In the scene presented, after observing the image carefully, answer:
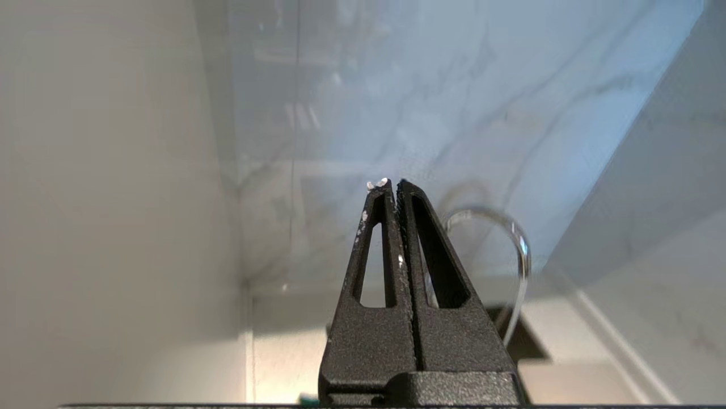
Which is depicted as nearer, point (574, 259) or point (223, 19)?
point (223, 19)

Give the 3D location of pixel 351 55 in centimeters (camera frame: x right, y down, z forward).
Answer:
(-2.0, -23.9, 57.2)

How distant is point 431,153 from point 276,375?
0.544m

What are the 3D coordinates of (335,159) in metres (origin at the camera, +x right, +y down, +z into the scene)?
(-0.053, -0.093, 0.685)

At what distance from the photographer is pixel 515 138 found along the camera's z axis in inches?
29.68

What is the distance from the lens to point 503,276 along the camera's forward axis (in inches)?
41.47

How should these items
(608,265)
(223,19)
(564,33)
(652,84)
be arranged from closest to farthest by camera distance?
(223,19), (564,33), (652,84), (608,265)

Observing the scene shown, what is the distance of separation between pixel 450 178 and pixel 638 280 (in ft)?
1.606

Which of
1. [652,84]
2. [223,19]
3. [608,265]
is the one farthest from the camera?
[608,265]

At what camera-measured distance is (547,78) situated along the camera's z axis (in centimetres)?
67.6

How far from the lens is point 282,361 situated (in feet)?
2.520

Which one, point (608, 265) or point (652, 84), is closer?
point (652, 84)

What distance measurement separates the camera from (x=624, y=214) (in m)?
0.843

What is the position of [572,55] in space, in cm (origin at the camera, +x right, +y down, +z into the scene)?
(37.4, -27.5, 65.5)

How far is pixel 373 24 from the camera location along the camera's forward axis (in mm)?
549

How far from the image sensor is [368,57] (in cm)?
58.0

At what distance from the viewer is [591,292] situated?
94.0 cm

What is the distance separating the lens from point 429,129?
0.692 meters

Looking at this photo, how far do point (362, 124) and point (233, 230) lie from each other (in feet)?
0.970

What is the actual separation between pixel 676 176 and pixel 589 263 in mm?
301

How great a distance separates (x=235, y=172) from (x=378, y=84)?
291 millimetres

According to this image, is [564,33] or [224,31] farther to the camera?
[564,33]

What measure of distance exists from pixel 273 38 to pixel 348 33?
0.111 metres
